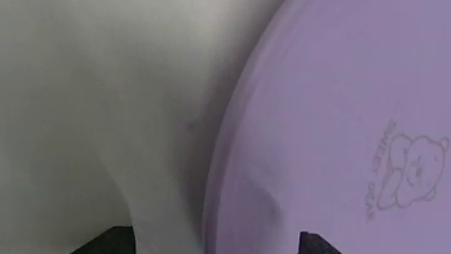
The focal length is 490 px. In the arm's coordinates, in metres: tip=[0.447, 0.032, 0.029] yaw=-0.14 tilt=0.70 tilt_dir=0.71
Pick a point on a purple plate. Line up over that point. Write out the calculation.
Purple plate: at (426, 115)
Spot straight below the gripper: (204, 235)
Error right in the picture ≈ 0.097 m
Error up in the picture ≈ 0.027 m
Picture right, in the arm's axes = (cos(yaw), sin(yaw)) = (cos(-0.14), sin(-0.14)) = (0.990, -0.140)
Picture up, in the arm's axes = (-sin(yaw), cos(yaw)) = (0.140, 0.990)
Move = error right × picture right + error up × picture up = 0.097 × (0.990, -0.140) + 0.027 × (0.140, 0.990) = (0.100, 0.013) m
Goal = tip + move = (0.447, 0.032) + (0.100, 0.013) = (0.547, 0.045) m
Length of the move = √(0.100² + 0.013²) = 0.101 m
Lined up already (within 0.02 m)? 0.101 ≥ 0.02, so no
